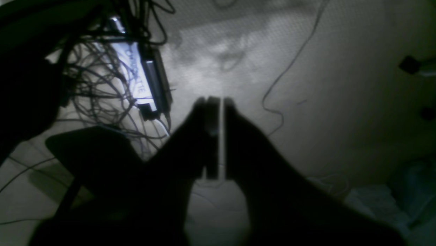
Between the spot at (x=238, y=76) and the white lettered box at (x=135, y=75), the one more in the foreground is the white lettered box at (x=135, y=75).
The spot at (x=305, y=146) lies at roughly 0.895m from the camera.
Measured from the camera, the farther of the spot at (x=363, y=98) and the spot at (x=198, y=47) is the spot at (x=363, y=98).
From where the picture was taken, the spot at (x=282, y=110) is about 0.766m away.
